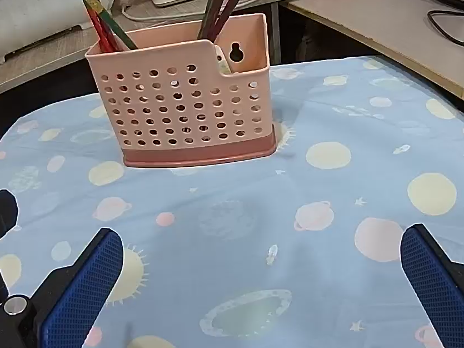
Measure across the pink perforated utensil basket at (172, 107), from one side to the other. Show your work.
Physical size ≈ 16.0 cm
Edges: (173, 24), (193, 165)
Apparent size = √((193 - 173)² + (165 - 24)²) = 142 px
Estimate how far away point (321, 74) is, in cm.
54.2
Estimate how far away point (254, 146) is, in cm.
38.8
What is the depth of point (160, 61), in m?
0.313
